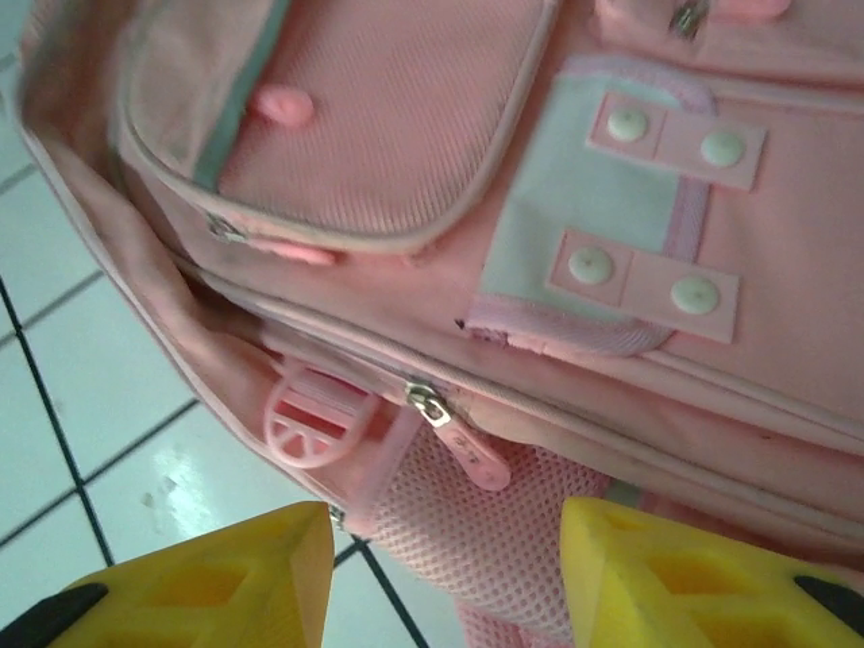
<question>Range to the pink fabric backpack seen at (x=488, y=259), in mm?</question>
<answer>176</answer>
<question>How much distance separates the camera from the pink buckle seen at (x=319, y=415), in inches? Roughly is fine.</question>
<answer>7</answer>
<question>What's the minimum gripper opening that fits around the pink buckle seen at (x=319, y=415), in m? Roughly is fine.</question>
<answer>0.03</answer>
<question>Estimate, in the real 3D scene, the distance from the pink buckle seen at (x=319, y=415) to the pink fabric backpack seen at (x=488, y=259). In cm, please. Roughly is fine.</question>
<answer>8</answer>
